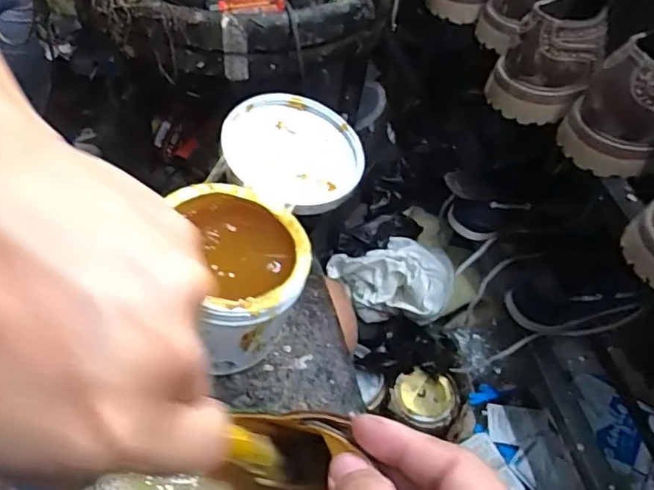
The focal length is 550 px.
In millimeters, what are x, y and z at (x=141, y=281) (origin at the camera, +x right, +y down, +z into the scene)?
(-52, 10, 152)

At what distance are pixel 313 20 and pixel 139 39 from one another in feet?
0.613

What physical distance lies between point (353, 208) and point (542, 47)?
441 mm

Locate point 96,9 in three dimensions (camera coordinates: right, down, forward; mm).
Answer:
(-244, -250, 572)

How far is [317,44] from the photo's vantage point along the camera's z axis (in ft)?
1.947

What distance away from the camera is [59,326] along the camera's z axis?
0.449 feet

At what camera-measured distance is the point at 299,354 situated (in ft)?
1.333

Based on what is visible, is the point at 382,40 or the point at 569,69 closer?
the point at 569,69

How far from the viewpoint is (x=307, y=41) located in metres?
0.586

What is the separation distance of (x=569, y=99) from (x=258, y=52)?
312mm

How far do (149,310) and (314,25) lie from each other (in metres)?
0.492

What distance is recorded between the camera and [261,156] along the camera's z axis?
1.395 ft

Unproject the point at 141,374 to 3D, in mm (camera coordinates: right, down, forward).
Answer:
(-49, 35, 144)

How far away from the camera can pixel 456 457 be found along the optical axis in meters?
0.205

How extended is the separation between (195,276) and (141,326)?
0.023m

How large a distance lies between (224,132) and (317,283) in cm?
14.2

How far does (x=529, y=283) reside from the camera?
65.7 centimetres

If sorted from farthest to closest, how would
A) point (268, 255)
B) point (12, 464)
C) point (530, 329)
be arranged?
1. point (530, 329)
2. point (268, 255)
3. point (12, 464)

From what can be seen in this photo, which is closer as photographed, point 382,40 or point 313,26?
point 313,26

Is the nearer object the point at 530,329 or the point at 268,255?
the point at 268,255

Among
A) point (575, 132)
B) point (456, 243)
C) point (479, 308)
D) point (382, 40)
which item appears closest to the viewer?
point (575, 132)

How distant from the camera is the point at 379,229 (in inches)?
34.57

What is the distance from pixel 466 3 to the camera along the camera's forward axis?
0.669 metres
